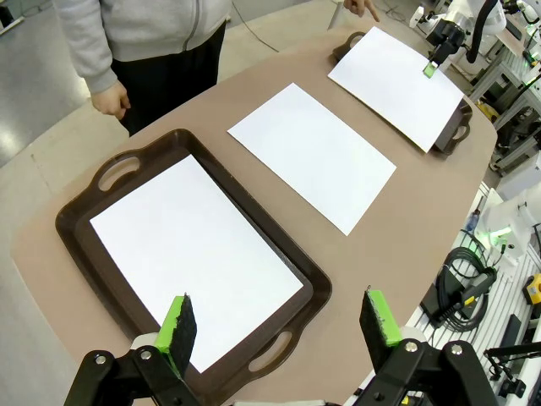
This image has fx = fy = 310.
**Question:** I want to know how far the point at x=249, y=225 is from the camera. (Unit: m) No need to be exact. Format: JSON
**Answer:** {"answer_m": 0.50}

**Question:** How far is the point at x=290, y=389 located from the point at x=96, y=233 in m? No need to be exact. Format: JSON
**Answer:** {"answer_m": 0.39}

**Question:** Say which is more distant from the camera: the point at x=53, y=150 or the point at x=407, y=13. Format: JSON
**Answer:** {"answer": "point at x=407, y=13"}

